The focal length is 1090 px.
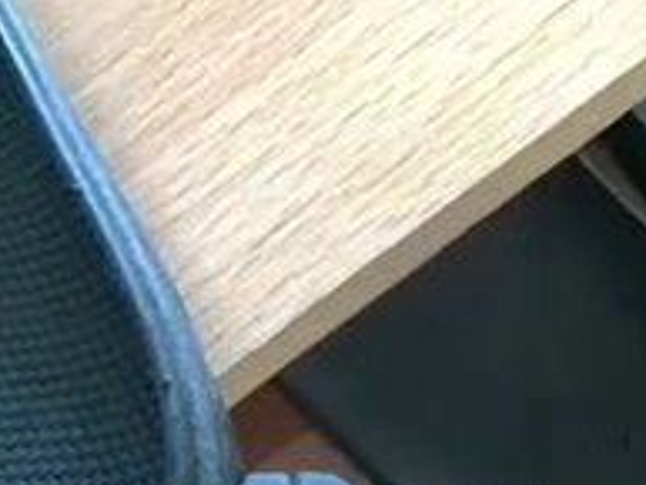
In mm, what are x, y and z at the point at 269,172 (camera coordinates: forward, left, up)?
(144, 7, 9)

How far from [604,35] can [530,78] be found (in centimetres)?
1.1

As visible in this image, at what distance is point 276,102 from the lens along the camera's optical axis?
14.8 centimetres

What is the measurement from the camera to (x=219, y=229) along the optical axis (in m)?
0.14

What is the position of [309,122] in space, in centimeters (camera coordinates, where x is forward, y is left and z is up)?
(14.6, 0.2, 1.6)

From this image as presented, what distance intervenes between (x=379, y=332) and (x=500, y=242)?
3.6 cm

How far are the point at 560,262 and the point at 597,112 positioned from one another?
116mm

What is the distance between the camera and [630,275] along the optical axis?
252mm

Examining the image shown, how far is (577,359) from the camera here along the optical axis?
24.8cm

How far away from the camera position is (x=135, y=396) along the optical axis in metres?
0.12

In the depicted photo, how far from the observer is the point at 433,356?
0.833ft

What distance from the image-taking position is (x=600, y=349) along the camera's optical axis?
0.812ft

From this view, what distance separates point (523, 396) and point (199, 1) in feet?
0.42

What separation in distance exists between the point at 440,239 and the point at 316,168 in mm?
18

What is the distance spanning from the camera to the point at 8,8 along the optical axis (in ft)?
0.50

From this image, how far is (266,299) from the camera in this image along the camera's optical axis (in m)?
0.14

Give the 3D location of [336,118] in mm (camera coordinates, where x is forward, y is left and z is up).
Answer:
(146, -1, 16)

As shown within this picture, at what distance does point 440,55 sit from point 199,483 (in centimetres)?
6.7
